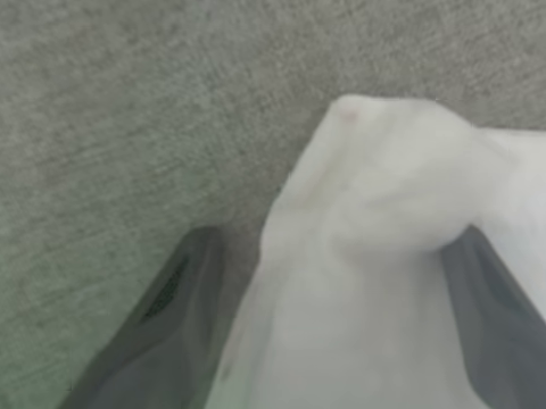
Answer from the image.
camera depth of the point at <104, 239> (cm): 9.0
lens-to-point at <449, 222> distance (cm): 9.2
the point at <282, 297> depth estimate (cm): 9.6
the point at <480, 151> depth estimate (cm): 9.0
